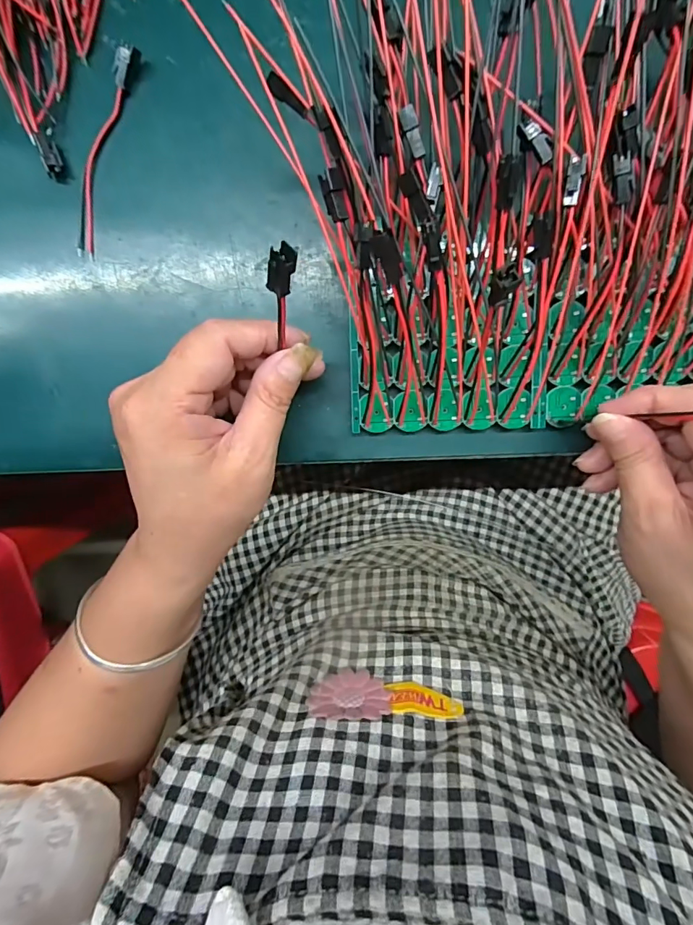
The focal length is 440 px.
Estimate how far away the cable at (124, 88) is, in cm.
22.4
